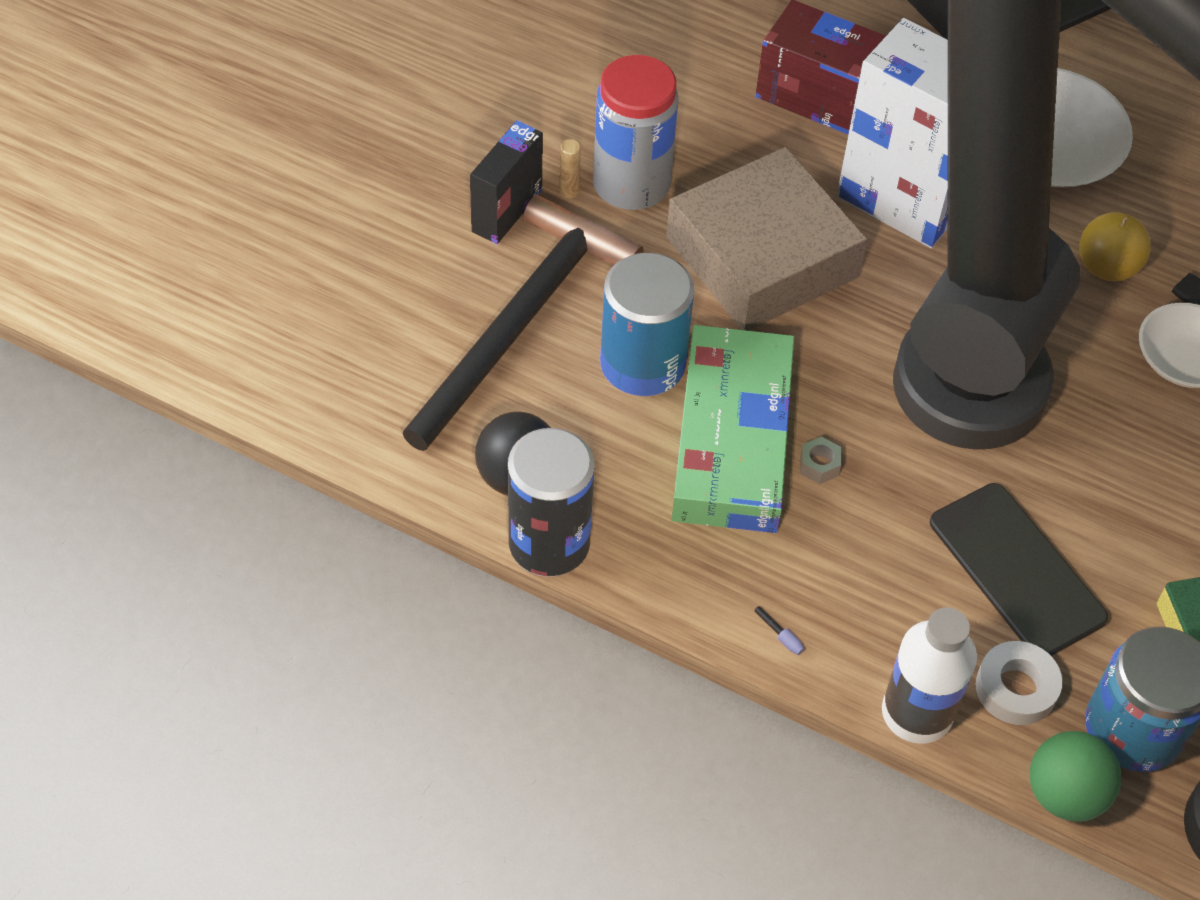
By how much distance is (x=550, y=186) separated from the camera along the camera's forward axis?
1.847m

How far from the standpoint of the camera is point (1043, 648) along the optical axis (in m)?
1.582

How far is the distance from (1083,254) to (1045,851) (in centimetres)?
72.4

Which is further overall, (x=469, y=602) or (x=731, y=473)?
(x=469, y=602)

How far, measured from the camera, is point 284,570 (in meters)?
2.339

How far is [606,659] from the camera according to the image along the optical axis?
2.288 metres

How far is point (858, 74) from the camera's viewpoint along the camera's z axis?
6.021 ft

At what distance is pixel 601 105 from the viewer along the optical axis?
174.7cm

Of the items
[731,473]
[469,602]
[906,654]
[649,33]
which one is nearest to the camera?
[906,654]

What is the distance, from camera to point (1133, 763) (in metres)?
1.519

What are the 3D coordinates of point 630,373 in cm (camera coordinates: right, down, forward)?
(2.6, -6.4, 168.8)

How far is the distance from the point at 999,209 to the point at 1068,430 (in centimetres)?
28.3

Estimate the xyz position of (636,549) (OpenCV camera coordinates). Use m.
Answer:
(0.030, 0.081, 1.630)

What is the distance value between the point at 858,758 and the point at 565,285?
2.409ft

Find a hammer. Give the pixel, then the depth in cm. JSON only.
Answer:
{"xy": [518, 310], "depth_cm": 173.2}

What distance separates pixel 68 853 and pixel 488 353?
816 millimetres

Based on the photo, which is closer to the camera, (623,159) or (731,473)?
(731,473)

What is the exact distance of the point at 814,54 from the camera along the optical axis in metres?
1.848

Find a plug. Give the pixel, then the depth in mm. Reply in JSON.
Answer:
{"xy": [782, 633], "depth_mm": 1579}
